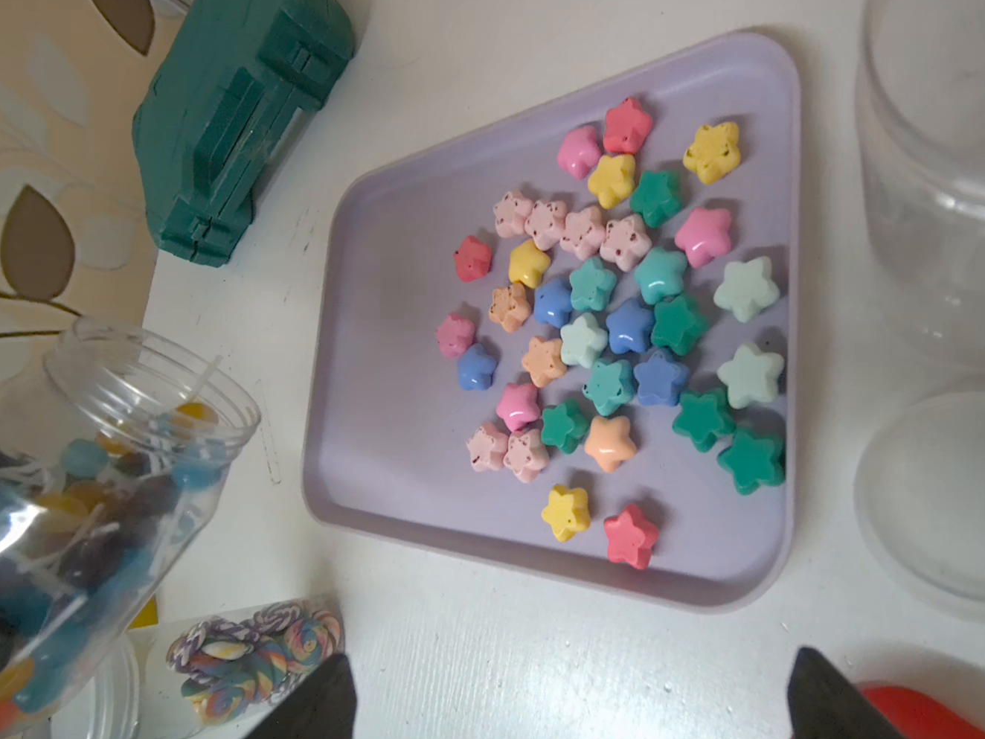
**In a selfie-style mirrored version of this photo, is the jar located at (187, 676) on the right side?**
yes

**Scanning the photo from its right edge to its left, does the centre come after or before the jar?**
before

